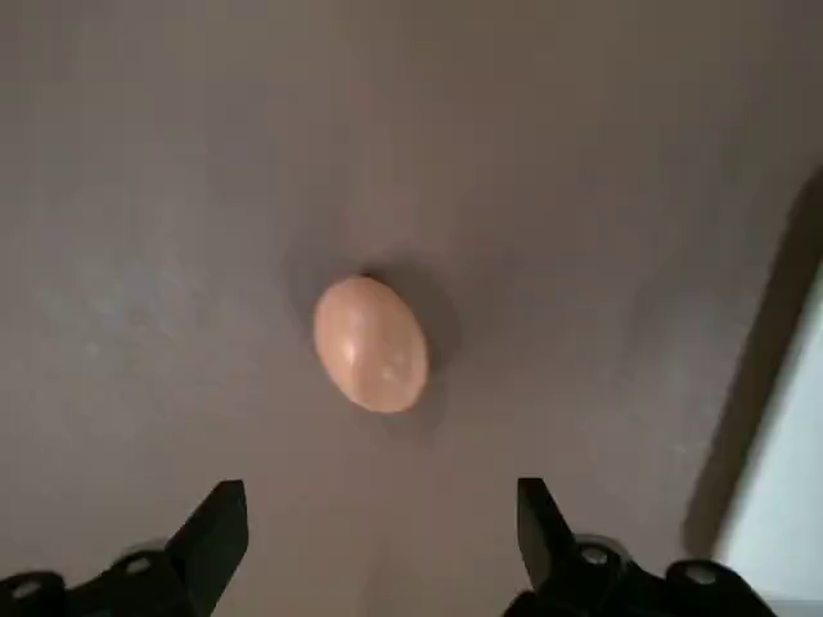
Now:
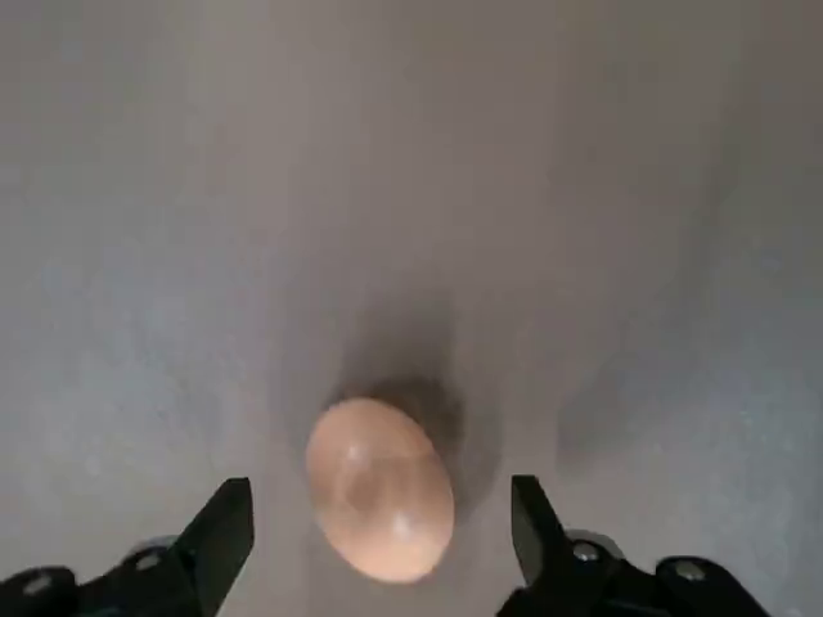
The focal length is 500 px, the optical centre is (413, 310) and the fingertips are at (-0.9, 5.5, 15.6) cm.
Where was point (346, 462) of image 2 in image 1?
[347, 331]
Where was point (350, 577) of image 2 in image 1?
[347, 412]
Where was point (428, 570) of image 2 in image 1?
[409, 404]
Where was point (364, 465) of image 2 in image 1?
[360, 333]
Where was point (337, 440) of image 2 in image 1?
[339, 314]
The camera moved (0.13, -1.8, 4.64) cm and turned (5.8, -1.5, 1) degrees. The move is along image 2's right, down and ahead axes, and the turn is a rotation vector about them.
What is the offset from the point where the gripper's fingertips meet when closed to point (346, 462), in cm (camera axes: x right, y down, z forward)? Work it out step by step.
Same point in image 1: (347, 331)
Lens distortion: small
Without the rotation = (347, 331) rotated by (-5.8, 1.5, -1) degrees = (361, 383)
Parallax in y = 383 - 462 = -79 px
Pixels from centre = 383 - 310 = 73 px
Depth = (focal length * move down - pixels from centre * move ahead) / parallax = (500 * (-1.8) - 73 * 4.64) / (-79) = (-900 - 338.72) / (-79) = -1238.72 / (-79) = 15.7 cm
Right of the camera = (x - centre x) * depth / focal length = (346 - 413) * 15.7 / 500 = -2.1 cm
Down from the camera = (y - centre y) * depth / focal length = (462 - 310) * 15.7 / 500 = 4.8 cm
Offset = (right, down, depth) - fingertips = (-2.1, 4.8, 15.7) - (-0.9, 5.5, 15.6) = (-1.2, -0.7, 0.1) cm
Between the fingers? yes
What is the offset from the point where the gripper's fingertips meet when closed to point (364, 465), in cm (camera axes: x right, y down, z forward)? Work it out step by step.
Same point in image 1: (360, 333)
Lens distortion: small
Without the rotation = (360, 333) rotated by (-5.8, 1.5, -1) degrees = (374, 385)
Parallax in y = 385 - 465 = -80 px
Pixels from centre = 385 - 310 = 75 px
Depth = (focal length * move down - pixels from centre * move ahead) / parallax = (500 * (-1.8) - 75 * 4.64) / (-80) = (-900 - 348) / (-80) = -1248 / (-80) = 15.6 cm
Right of the camera = (x - centre x) * depth / focal length = (364 - 413) * 15.6 / 500 = -1.5 cm
Down from the camera = (y - centre y) * depth / focal length = (465 - 310) * 15.6 / 500 = 4.8 cm
Offset = (right, down, depth) - fingertips = (-1.5, 4.8, 15.6) - (-0.9, 5.5, 15.6) = (-0.6, -0.7, 0.0) cm
Between the fingers? yes
